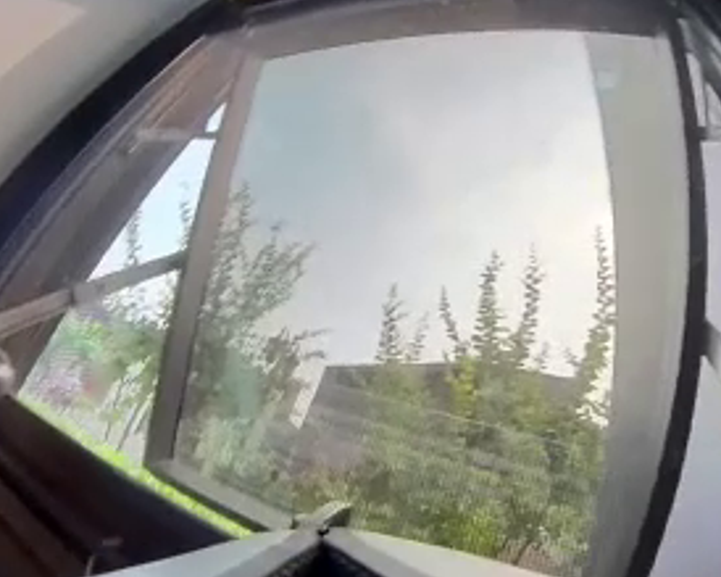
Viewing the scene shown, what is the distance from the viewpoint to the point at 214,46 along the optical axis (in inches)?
22.58

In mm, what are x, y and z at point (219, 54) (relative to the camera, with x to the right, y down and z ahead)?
(-224, -394, 594)

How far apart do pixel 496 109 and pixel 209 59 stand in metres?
0.44

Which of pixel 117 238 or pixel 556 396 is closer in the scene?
pixel 556 396

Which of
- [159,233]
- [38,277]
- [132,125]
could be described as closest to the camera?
[38,277]

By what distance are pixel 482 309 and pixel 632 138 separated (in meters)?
0.29

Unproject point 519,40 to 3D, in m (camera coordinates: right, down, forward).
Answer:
(0.233, -0.360, 0.522)

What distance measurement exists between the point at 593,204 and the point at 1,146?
2.236 feet

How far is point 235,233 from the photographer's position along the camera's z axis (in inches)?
23.87

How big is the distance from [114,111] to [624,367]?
26.57 inches

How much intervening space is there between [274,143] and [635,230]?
0.52 m

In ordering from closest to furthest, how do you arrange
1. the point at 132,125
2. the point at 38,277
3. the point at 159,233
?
the point at 38,277
the point at 132,125
the point at 159,233

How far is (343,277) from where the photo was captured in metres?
0.53

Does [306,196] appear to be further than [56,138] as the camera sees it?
Yes

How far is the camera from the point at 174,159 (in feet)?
1.87

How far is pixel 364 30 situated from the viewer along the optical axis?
0.60 metres

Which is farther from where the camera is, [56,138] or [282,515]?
[282,515]

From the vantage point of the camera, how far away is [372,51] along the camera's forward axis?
60.3 centimetres

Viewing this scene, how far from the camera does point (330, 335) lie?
51.8 cm

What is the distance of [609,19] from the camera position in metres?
0.46

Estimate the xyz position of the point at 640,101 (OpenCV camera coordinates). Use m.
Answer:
(0.364, -0.248, 0.449)

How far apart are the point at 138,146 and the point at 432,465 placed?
566mm

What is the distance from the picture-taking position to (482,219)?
48.5 centimetres
